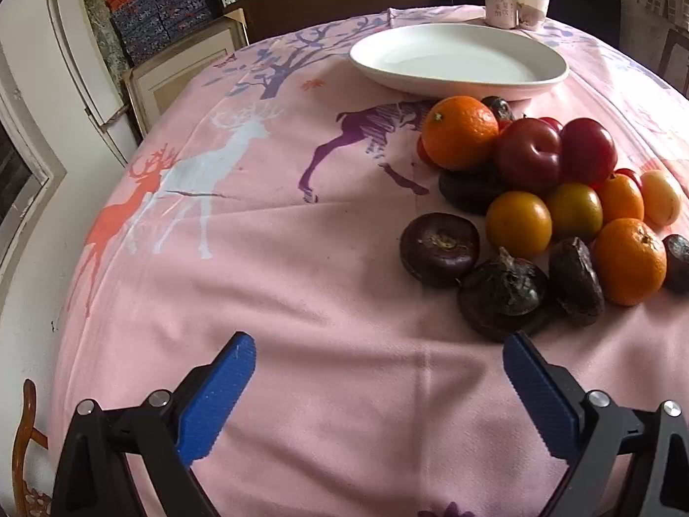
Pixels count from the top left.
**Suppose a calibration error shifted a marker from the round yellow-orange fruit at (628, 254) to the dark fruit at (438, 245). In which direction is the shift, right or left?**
left

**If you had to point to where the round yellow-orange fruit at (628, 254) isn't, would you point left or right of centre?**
left

